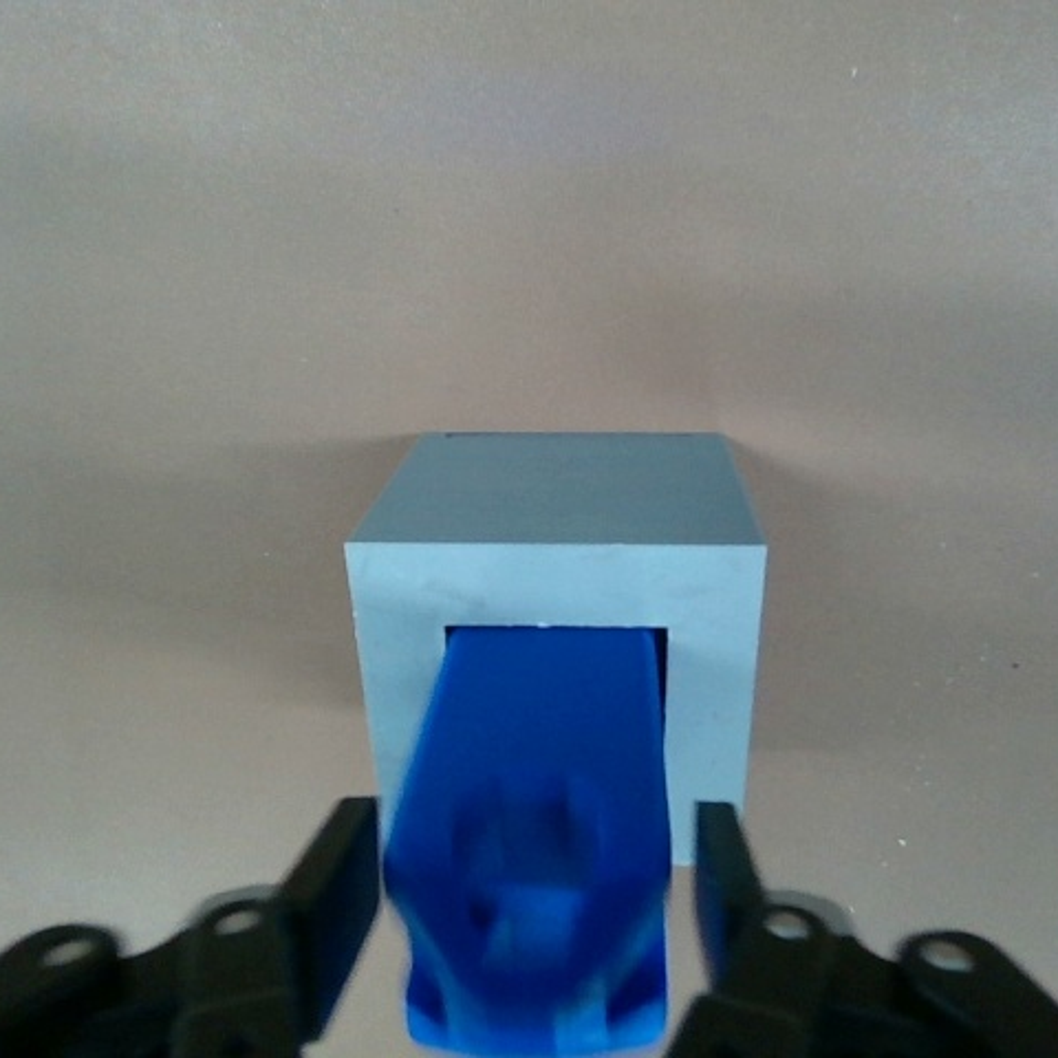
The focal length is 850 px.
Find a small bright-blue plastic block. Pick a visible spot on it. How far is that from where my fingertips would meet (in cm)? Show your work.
Where the fingertips would meet: pixel (549, 822), depth ≈ 15.5 cm
Small bright-blue plastic block: pixel (527, 865), depth ≈ 13.1 cm
Forward = object depth - fingertip depth = 13.1 - 15.5 = -2.4 cm
Right of the fingertips ≈ -0.2 cm
Down from the fingertips ≈ -0.2 cm
Straight-line distance = √(forward² + right² + down²) = √((-2.4)² + (-0.2)² + (-0.2)²) = 2.4 cm
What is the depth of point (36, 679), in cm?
28.5
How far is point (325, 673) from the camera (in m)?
0.283
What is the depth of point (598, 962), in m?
0.122
